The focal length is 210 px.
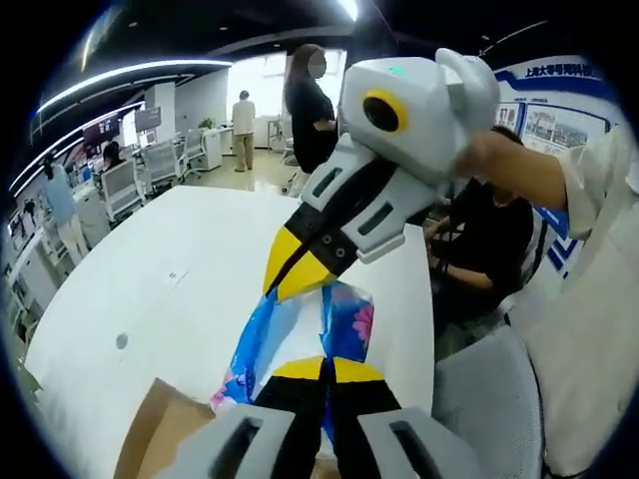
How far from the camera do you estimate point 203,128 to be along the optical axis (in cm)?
248.6

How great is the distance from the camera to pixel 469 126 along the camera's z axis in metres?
0.076

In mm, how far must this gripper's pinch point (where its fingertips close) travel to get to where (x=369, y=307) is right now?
43

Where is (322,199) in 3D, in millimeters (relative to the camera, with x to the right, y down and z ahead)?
(-4, -39, 133)

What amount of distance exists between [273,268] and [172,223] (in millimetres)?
691

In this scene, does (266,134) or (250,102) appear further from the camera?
(266,134)

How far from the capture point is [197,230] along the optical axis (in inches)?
21.91

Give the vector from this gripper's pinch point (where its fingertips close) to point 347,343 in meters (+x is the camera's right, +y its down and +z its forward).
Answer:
(0.015, 0.003, 0.002)

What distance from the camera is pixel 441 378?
0.963 ft

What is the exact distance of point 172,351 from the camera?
0.908ft

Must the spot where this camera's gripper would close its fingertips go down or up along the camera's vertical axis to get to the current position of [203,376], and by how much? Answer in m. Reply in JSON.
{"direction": "down", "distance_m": 0.141}

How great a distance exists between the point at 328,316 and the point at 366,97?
0.127 metres

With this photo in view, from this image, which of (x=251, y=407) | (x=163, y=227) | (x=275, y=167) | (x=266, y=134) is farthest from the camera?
(x=266, y=134)

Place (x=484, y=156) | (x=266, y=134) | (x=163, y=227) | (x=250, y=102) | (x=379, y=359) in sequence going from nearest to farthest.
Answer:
1. (x=484, y=156)
2. (x=379, y=359)
3. (x=163, y=227)
4. (x=250, y=102)
5. (x=266, y=134)

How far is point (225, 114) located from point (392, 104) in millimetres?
5199

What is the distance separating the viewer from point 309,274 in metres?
0.129

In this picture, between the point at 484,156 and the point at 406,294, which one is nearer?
the point at 484,156

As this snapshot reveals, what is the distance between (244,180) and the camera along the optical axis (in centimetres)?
275.7

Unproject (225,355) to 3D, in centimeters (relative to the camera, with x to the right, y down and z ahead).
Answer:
(-17.6, 16.2, 29.8)

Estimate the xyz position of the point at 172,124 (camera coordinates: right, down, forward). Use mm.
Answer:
(-3636, -3141, 3063)

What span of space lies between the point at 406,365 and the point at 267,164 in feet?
12.374

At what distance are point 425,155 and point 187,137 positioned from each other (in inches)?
140.59

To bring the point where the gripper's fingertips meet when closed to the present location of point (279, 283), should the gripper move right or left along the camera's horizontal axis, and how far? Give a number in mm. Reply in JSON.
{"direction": "left", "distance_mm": 32}

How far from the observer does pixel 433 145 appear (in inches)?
3.20

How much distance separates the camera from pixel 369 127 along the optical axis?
9.7 centimetres

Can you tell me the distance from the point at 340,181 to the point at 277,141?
4594 millimetres

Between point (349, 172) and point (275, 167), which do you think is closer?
point (349, 172)
